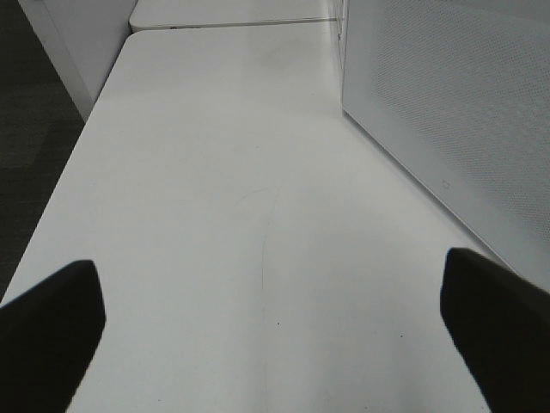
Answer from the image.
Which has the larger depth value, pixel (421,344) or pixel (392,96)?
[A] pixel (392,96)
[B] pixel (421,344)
[A] pixel (392,96)

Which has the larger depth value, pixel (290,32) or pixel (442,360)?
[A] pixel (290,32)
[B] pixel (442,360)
[A] pixel (290,32)

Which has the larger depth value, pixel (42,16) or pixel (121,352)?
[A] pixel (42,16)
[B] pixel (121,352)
[A] pixel (42,16)

